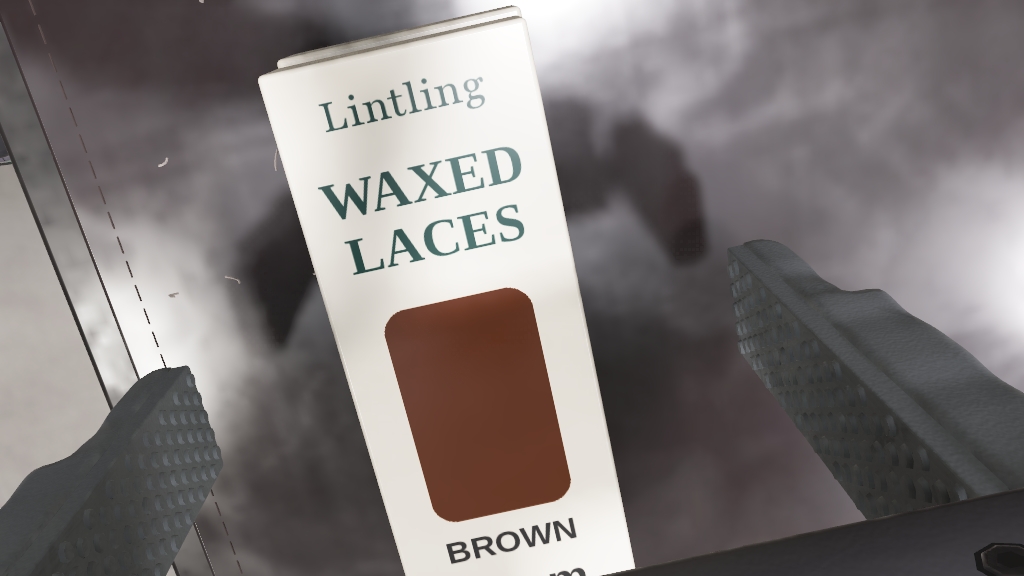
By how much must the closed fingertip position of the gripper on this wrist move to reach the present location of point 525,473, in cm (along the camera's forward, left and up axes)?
(0.5, -1.2, -2.5)

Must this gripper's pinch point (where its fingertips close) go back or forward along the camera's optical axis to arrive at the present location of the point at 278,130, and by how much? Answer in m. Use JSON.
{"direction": "back", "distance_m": 0.020}

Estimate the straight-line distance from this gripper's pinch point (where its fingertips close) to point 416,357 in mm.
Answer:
11

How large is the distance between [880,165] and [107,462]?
175 mm

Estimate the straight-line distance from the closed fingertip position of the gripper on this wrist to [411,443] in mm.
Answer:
21

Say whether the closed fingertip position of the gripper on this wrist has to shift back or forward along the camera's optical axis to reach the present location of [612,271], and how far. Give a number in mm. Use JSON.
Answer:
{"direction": "forward", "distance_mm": 30}

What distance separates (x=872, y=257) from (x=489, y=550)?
115 mm

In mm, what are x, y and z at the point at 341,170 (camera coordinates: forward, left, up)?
(168, 32, 22)

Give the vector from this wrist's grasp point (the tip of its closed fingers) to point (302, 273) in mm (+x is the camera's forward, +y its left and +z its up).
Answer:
(26, 40, 18)

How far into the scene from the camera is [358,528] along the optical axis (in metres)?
0.233

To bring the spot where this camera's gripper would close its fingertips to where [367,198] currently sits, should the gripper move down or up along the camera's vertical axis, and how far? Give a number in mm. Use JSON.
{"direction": "up", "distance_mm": 32}

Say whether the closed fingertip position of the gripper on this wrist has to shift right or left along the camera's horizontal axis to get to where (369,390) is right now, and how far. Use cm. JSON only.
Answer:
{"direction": "left", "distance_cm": 2.0}

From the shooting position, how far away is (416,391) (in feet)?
0.599

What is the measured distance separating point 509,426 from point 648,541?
0.075m

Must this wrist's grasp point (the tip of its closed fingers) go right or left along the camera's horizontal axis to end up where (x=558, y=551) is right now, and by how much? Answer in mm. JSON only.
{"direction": "right", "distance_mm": 19}

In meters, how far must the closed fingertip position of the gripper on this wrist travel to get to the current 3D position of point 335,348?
0.047

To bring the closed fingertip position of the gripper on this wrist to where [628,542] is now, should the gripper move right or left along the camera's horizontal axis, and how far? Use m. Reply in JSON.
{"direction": "right", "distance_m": 0.035}

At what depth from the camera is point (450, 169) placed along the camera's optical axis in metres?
0.169

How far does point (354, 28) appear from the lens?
0.637 ft

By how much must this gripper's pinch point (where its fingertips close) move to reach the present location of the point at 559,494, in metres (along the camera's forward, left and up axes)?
(0.007, -0.019, -0.030)
